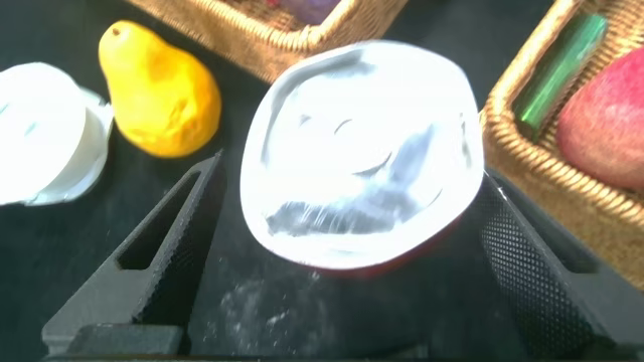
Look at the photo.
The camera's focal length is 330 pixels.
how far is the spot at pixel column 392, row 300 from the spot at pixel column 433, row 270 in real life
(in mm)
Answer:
30 mm
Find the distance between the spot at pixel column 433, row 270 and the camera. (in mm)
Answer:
198 mm
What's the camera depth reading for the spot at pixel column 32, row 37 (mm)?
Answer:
305 mm
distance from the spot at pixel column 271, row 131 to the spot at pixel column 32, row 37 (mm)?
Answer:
348 mm
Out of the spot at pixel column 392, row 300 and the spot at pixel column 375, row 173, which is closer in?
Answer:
the spot at pixel column 375, row 173
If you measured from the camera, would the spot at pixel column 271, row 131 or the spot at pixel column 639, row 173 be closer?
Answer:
the spot at pixel column 271, row 131
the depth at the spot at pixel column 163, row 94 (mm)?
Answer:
196 mm
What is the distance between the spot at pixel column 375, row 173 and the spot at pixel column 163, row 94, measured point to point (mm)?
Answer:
161 mm
